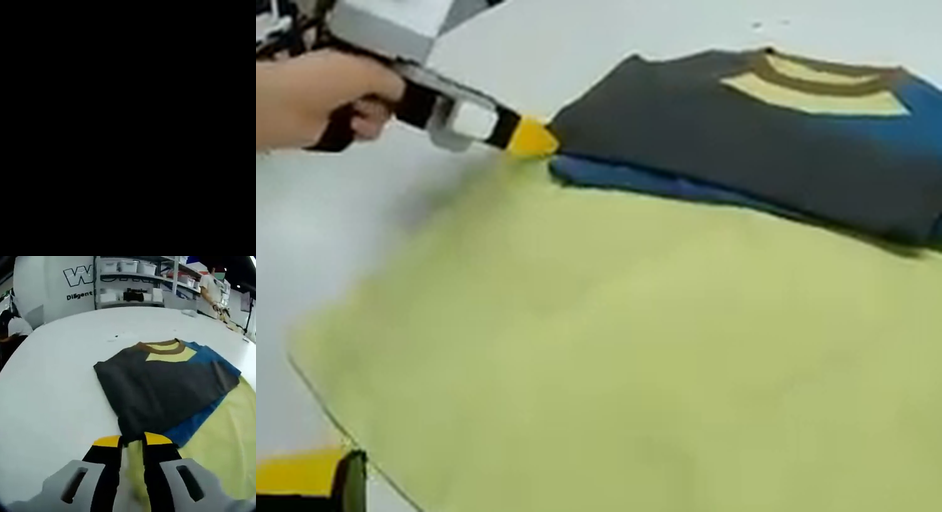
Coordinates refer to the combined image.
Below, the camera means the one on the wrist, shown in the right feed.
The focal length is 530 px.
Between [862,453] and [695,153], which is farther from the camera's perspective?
[695,153]

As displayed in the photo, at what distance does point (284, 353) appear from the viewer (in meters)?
0.302

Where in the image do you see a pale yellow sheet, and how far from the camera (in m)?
(698, 401), 0.218 m

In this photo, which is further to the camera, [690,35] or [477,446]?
[690,35]

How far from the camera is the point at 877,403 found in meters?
0.192

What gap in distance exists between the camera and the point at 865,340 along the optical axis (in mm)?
215

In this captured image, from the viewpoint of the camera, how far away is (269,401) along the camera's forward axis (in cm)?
27.4

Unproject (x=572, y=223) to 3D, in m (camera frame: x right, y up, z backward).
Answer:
(-0.016, 0.020, -0.324)

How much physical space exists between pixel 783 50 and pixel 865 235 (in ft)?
0.873

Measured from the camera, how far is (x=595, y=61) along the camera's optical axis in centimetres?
51.9

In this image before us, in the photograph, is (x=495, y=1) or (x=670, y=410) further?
(x=495, y=1)

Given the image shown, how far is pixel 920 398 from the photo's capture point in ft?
0.613

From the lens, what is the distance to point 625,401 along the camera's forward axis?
22.7 cm

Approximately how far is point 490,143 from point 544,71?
0.219 metres

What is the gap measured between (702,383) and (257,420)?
26.3 centimetres

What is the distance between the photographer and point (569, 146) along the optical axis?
0.378m

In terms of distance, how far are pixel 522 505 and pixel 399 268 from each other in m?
0.192

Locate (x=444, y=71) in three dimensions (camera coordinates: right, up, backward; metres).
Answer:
(-0.196, 0.227, -0.612)
